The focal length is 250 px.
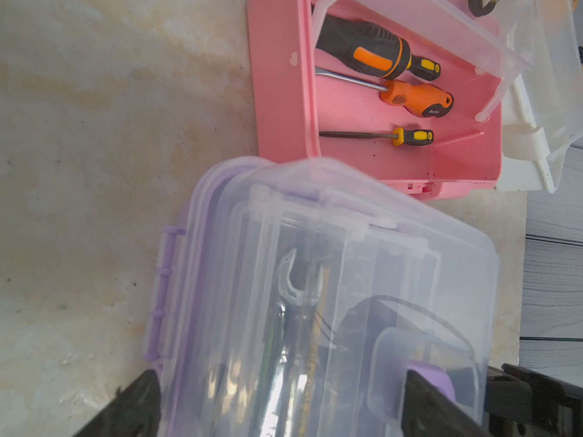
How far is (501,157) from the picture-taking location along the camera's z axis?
0.934 feet

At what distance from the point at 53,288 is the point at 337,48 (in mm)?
244

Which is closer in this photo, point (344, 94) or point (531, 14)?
point (344, 94)

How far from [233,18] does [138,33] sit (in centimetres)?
6.8

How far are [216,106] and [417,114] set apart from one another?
23.1 cm

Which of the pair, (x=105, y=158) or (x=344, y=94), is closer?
(x=105, y=158)

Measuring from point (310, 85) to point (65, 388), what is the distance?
200mm

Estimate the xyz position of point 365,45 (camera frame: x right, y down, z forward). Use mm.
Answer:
(58, -129, 217)

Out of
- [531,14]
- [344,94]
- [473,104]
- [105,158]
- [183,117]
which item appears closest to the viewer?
[105,158]

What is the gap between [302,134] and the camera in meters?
0.138

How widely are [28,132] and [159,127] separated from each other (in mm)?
62

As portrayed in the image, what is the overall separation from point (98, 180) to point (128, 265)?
0.158ft

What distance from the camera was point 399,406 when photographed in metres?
0.097

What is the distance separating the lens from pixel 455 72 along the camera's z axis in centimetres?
29.8

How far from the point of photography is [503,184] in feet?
1.510

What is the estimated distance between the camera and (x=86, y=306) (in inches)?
5.12

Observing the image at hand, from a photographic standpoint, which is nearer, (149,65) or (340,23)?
(149,65)

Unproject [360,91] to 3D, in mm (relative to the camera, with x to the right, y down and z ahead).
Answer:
(66, -115, 261)

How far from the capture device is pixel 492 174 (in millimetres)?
287

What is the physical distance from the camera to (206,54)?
0.173 meters

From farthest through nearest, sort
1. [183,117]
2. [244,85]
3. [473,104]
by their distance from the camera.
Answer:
[473,104] > [244,85] > [183,117]

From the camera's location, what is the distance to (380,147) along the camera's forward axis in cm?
28.0

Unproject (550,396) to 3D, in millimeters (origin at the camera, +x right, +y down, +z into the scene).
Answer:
(155, 100, 160)
